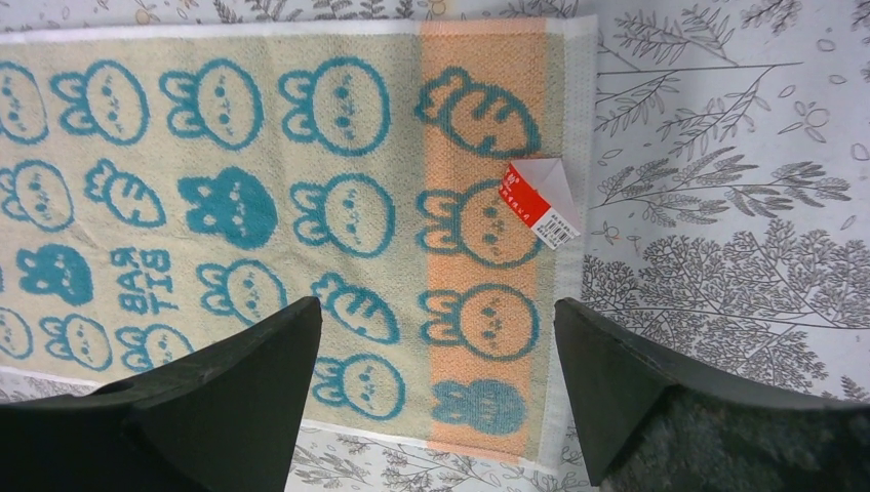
- the red-and-white tag near (536,192) long side: 0.046 meters
- depth to the towel near (251,166): 0.265 meters
- grip width for the red-and-white tag near (536,192): 0.028 meters
